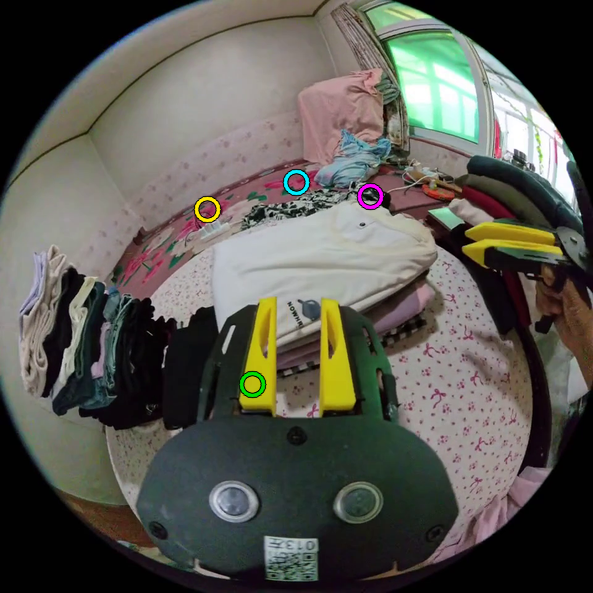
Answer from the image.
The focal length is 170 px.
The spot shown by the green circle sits 6.8 cm from the camera.
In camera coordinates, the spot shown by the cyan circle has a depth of 110.1 cm.
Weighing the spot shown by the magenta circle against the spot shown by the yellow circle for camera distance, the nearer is the spot shown by the magenta circle.
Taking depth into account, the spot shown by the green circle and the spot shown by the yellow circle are 171.3 cm apart.
